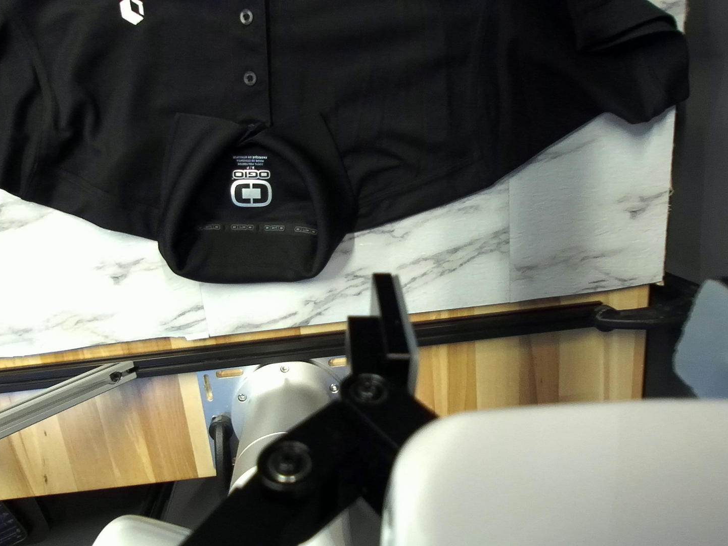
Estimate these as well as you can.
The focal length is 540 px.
**Question:** Which is the far one, pixel (324,105) or pixel (659,384)?
**Answer:** Pixel (659,384).

**Question:** Given pixel (119,253) and pixel (61,509), return the one farther from the camera.
**Answer:** Pixel (61,509).

**Question:** Estimate depth: pixel (29,166). In centimetres, please.
**Answer:** Around 45.6 centimeters.

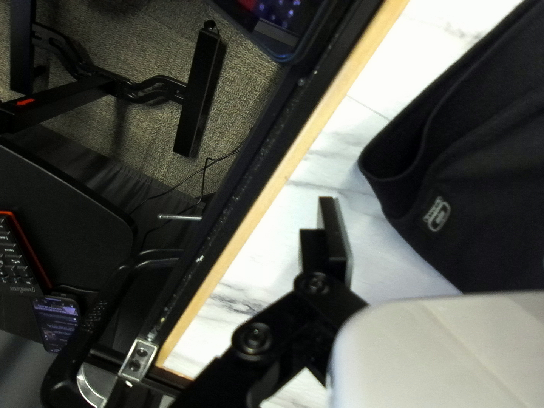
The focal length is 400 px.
**Question:** Which is the far one, pixel (339,235) or pixel (62,64)?
**Answer:** Pixel (62,64).

**Question:** Given pixel (190,316) and pixel (344,53), return the one farther from the camera.
**Answer:** Pixel (190,316).

**Question:** Estimate depth: pixel (99,111). In centimetres, please.
**Answer:** Around 113.7 centimeters.

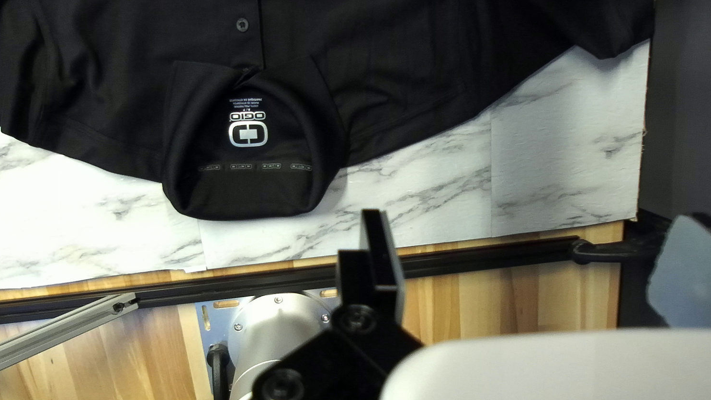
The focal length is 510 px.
**Question:** Which is the far one, pixel (472,381) or pixel (286,83)?
**Answer:** Pixel (286,83).

**Question:** Estimate depth: pixel (306,335). In centimetres, please.
**Answer:** Around 46.5 centimeters.

